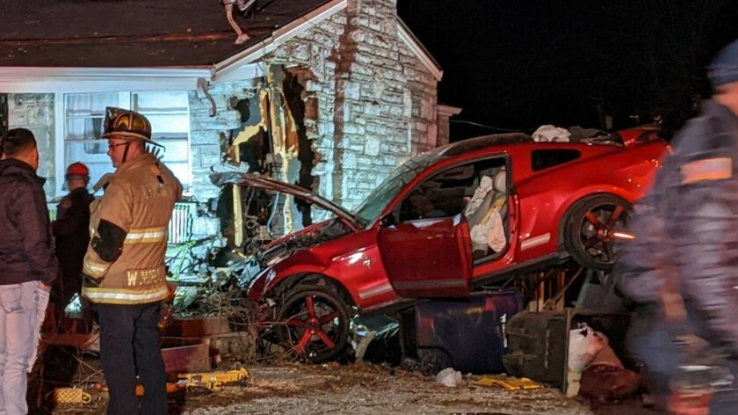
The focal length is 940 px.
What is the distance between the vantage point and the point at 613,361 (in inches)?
297

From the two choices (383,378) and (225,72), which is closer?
(383,378)

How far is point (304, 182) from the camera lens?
1289cm

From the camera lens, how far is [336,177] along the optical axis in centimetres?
1319

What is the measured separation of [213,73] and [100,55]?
1882 mm

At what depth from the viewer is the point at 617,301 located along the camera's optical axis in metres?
8.65

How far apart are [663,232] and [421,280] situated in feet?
19.3

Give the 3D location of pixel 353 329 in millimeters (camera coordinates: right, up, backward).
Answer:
(-154, -1224, -9499)

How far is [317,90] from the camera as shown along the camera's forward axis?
42.2 ft

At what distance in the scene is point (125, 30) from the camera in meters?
13.1

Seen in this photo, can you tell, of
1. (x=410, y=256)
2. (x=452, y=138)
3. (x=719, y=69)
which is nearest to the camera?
(x=719, y=69)

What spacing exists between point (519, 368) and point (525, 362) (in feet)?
0.41

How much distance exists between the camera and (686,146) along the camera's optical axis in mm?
2913

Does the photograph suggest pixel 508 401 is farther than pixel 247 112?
No

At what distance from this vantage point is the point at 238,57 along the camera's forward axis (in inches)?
437

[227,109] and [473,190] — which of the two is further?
[227,109]

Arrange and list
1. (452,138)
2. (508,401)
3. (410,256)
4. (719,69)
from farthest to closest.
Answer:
1. (452,138)
2. (410,256)
3. (508,401)
4. (719,69)

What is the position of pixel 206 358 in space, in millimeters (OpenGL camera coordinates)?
(-1386, -1282, -8053)

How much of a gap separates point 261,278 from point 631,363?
3.72m

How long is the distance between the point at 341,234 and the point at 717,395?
274 inches

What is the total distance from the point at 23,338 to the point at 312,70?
7.62 meters

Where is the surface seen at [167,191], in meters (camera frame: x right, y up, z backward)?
(-1.28, 0.10, -6.01)

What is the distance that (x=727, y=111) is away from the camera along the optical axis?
2.94 metres
